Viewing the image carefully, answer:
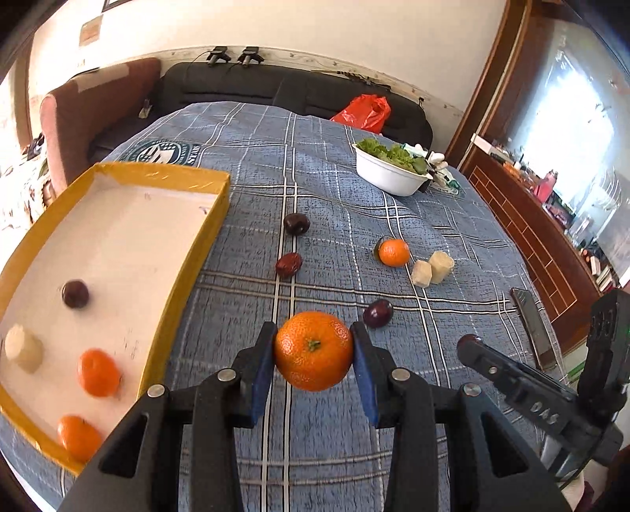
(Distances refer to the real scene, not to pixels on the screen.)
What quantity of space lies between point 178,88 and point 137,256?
1.53 meters

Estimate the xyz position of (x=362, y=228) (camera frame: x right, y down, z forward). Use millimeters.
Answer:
(62, -47, 303)

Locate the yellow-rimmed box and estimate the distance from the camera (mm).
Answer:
[221,205], 235 mm

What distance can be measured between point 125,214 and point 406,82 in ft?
6.05

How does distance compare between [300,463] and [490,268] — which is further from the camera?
[490,268]

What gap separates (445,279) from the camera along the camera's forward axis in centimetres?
29.0

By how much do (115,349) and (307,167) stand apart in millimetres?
364

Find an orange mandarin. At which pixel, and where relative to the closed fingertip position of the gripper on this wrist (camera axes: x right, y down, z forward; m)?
(314, 350), offset (0.000, 0.000, -0.035)

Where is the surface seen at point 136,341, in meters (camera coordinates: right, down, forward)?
(-0.140, 0.060, 0.147)

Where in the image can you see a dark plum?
[75, 294]

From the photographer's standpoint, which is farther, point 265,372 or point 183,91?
point 183,91

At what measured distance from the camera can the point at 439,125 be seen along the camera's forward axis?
58.04 inches

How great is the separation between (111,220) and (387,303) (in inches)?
12.71

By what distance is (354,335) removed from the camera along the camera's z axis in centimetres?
10.4

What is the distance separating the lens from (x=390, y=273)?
271 millimetres

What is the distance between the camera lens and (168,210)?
0.25 metres

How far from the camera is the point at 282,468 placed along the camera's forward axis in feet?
0.39

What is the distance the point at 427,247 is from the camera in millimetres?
325

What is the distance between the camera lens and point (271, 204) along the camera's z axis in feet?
0.99
